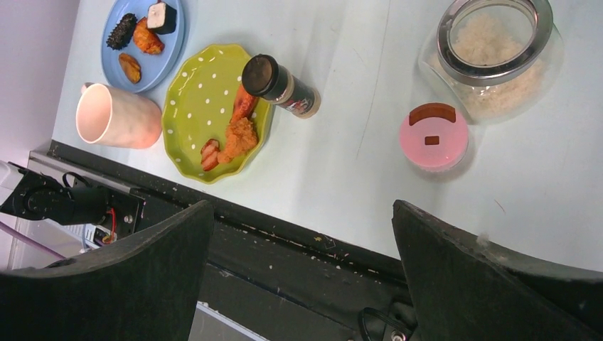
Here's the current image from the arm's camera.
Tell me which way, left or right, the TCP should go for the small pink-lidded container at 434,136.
Measured against the claw, the small pink-lidded container at 434,136 lies right.
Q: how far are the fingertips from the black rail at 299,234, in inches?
The black rail at 299,234 is located 9.4 inches from the end effector's fingertips.
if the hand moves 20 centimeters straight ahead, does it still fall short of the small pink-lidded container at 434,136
No.
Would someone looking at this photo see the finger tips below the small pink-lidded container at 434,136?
Yes.
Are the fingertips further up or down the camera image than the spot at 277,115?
The fingertips are further down in the camera image.
